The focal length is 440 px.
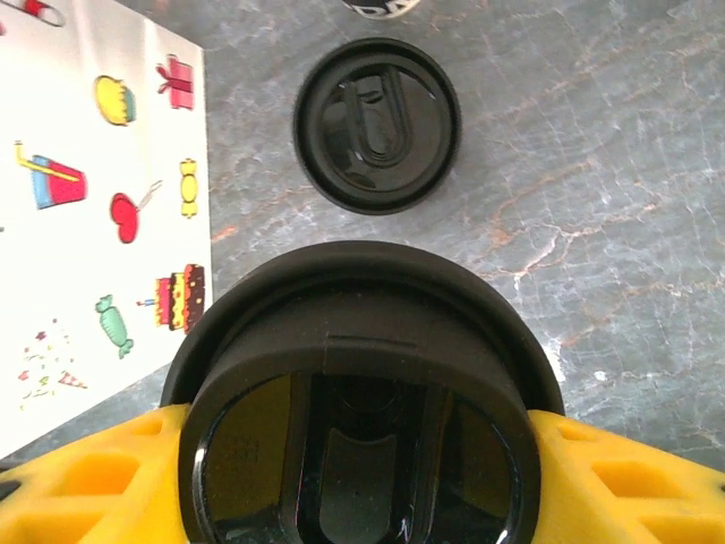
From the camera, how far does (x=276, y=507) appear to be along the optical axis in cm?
8.7

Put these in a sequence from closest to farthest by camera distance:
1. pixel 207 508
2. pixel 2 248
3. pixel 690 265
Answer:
1. pixel 207 508
2. pixel 2 248
3. pixel 690 265

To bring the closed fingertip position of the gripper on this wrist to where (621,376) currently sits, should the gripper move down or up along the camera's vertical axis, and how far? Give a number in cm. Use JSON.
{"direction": "down", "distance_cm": 3.4}

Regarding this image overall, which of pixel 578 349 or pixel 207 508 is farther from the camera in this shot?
pixel 578 349

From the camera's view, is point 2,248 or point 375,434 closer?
point 375,434

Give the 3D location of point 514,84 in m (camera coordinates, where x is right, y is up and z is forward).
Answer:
(0.089, 0.111, 0.266)

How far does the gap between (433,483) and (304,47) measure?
0.929 feet

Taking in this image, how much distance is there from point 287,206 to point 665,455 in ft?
0.90

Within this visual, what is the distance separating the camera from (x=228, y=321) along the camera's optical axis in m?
0.09

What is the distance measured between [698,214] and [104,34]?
339 mm

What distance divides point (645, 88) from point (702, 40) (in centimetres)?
3.5

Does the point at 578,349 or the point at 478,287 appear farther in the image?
the point at 578,349

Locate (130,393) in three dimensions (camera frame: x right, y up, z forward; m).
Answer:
(-0.199, -0.106, 0.370)

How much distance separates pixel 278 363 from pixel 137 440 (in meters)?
0.03

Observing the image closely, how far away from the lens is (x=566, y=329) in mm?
282

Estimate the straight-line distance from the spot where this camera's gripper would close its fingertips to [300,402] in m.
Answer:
0.02

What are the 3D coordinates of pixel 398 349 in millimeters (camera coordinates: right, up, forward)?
(5, -13, 70)

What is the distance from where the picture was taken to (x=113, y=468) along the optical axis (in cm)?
7.0

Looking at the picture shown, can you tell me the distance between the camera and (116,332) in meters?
0.25

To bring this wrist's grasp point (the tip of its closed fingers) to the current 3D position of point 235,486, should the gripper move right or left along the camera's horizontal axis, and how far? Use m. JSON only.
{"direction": "left", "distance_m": 0.025}

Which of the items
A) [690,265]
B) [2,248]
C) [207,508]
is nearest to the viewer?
[207,508]

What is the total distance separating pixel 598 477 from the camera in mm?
67

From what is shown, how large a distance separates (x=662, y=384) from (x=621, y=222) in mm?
105

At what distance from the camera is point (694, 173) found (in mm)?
252

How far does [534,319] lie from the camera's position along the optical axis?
286 millimetres

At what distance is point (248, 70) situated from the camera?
303 mm

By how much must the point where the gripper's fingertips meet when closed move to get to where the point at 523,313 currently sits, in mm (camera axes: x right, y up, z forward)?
(101, 6, 194)
